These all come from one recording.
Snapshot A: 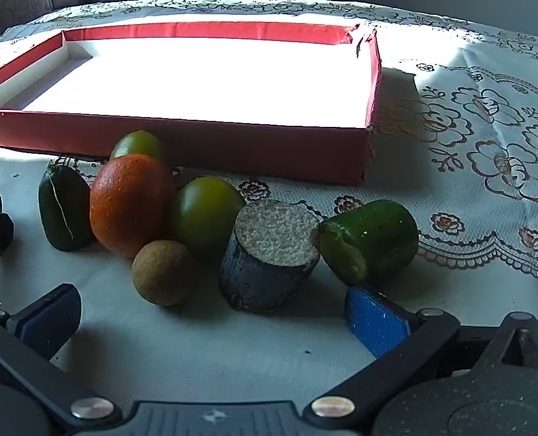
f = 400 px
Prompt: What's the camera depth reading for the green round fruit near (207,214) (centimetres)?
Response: 16.7

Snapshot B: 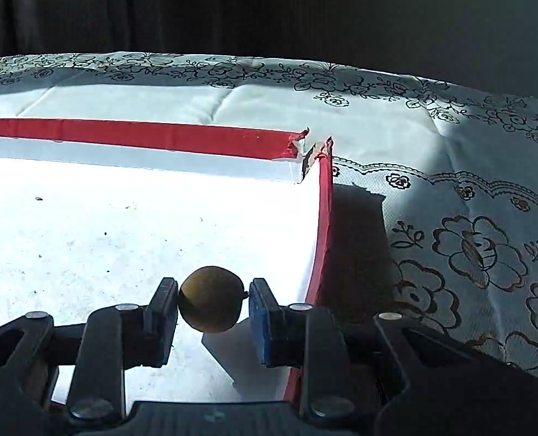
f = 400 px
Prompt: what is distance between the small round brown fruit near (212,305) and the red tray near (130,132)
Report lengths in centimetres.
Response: 17.6

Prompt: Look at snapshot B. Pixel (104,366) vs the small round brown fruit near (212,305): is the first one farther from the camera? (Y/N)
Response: N

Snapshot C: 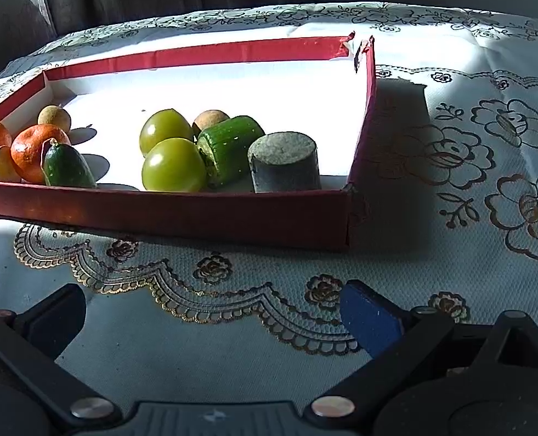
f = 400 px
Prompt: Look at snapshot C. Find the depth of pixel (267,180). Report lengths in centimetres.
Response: 18.5

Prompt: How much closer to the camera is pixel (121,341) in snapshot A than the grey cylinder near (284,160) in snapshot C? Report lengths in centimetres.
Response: 3.5

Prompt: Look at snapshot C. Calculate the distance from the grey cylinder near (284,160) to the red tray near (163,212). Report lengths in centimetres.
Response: 5.9

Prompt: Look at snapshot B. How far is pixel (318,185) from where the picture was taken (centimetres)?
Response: 22.9

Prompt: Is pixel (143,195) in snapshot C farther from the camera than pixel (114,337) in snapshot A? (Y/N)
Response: Y

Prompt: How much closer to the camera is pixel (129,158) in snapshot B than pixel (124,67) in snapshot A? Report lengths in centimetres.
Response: 8.5

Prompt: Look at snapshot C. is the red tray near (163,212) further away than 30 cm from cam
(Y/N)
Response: N

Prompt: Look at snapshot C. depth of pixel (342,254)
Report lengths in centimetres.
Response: 18.3

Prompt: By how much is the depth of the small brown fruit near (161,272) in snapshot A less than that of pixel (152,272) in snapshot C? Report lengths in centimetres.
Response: 3.6

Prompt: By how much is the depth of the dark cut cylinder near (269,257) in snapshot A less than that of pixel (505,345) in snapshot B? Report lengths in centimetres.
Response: 3.2

